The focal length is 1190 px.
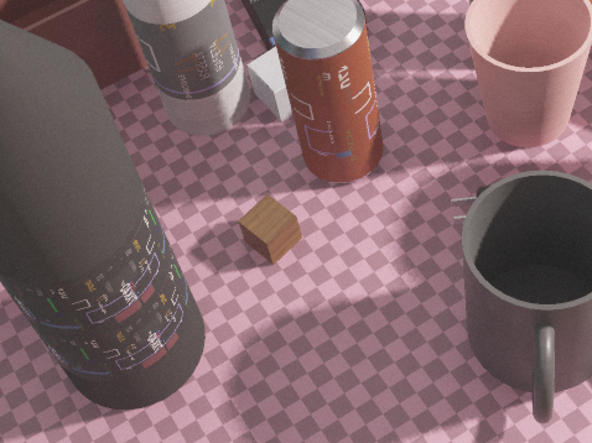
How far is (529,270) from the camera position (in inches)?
28.01

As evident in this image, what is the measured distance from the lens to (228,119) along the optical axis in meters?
0.798

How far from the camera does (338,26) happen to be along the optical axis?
2.174 ft

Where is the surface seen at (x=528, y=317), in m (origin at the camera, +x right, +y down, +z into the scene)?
(0.116, 0.048, 0.600)

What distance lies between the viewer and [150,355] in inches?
26.08

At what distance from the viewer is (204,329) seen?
72.6cm

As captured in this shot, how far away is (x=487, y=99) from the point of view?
0.736 metres

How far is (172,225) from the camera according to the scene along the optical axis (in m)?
0.770

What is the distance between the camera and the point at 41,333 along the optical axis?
64.0 centimetres

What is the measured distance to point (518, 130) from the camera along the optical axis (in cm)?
74.4
